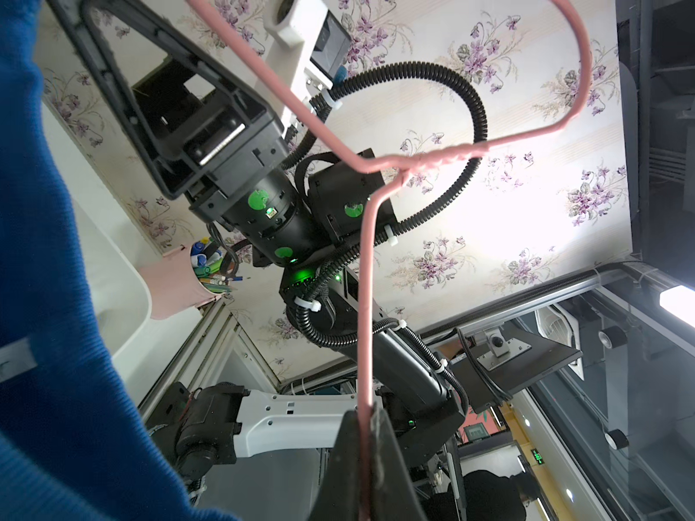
**Question:** the depth at the point at x=376, y=65?
**Answer:** 20.6 inches.

**Question:** The point at x=170, y=397 — depth?
**Answer:** 19.1 inches.

**Question:** I need to know which of the point at x=282, y=316 and the point at x=537, y=203 is farther from the camera.
**Answer:** The point at x=282, y=316.

**Question:** What's the camera depth reading for the point at x=296, y=407?
**Answer:** 15.4 inches.

